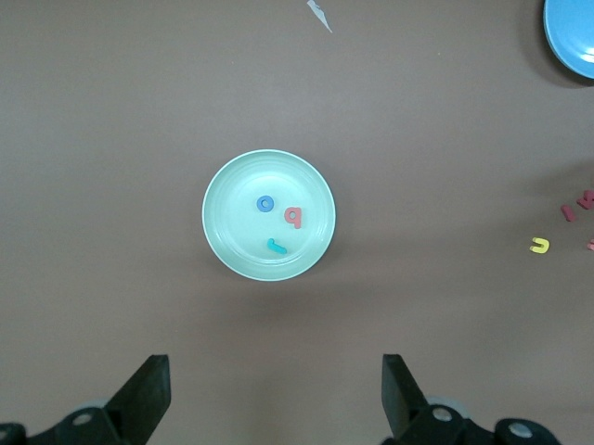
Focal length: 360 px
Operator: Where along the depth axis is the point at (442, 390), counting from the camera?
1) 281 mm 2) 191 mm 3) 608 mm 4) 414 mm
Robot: 3
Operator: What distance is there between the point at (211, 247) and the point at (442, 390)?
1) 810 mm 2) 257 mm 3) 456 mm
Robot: 3
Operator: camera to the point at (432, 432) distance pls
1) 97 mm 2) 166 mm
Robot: 1
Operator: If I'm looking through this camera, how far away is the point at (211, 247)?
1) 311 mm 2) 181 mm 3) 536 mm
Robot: 3
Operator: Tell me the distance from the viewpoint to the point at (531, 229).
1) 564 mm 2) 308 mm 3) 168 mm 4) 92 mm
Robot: 1
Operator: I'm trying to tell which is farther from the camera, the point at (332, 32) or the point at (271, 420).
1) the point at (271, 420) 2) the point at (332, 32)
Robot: 1
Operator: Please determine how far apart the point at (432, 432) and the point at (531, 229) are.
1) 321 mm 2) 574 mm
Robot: 2
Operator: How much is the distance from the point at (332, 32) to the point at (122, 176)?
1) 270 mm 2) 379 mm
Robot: 2
